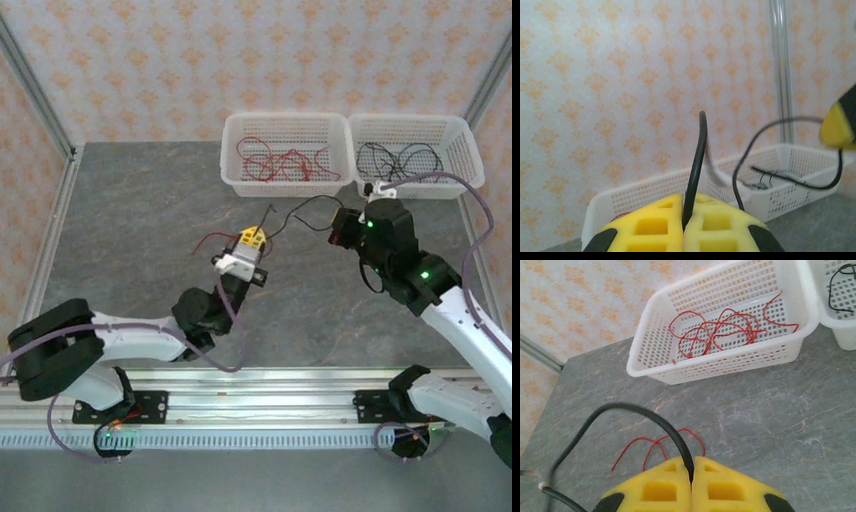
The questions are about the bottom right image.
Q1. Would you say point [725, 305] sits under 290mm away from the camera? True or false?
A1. False

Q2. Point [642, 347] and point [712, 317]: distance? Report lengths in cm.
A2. Approx. 19.8cm

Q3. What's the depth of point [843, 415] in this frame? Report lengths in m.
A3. Approx. 0.327m

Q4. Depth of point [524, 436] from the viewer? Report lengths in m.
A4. Approx. 0.742m

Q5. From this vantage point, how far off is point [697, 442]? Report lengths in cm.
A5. Approx. 41.8cm

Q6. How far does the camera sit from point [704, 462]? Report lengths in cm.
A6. Approx. 8.5cm

